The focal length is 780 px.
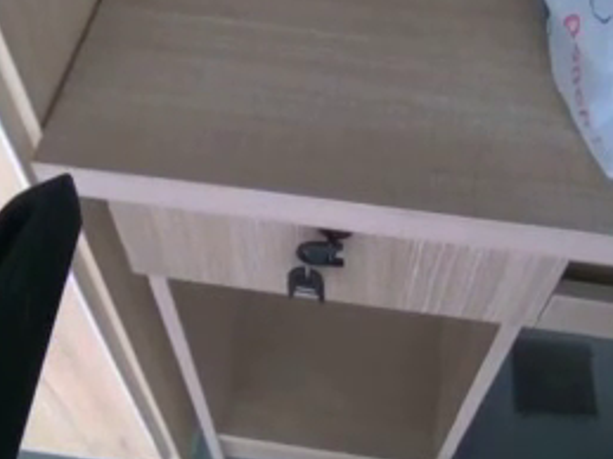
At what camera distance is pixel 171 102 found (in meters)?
0.459

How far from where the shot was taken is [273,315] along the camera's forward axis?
3.308ft

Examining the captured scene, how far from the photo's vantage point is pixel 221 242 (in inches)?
19.38

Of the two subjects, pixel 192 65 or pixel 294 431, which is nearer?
pixel 192 65

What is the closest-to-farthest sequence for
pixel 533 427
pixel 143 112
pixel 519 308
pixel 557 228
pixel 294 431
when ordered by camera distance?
pixel 557 228
pixel 143 112
pixel 519 308
pixel 294 431
pixel 533 427

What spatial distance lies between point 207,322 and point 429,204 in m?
0.407

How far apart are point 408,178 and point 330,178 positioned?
42mm

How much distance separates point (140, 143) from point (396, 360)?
2.011 ft

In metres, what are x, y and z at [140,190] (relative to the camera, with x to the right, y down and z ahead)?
(-0.092, -0.021, 0.439)

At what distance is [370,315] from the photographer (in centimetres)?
101.2

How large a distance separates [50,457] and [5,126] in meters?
0.729

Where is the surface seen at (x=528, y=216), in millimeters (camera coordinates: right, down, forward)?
(117, -6, 418)

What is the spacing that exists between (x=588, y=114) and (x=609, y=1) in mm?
59

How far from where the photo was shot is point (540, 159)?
0.440 m

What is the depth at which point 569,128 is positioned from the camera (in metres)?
0.453

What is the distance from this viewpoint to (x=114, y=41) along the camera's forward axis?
19.16 inches

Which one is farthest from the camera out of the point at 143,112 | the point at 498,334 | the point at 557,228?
the point at 498,334

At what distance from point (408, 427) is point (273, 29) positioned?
591mm

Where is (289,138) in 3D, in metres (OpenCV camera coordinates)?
(-0.010, -0.050, 0.446)

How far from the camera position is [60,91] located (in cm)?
46.6

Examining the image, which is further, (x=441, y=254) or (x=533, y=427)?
(x=533, y=427)

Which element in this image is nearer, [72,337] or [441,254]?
[441,254]

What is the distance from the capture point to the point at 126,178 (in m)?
0.434
